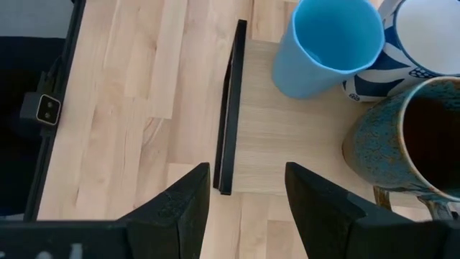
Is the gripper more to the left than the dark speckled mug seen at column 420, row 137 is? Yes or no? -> Yes
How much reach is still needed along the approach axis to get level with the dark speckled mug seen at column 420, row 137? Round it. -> Around 5in forward.
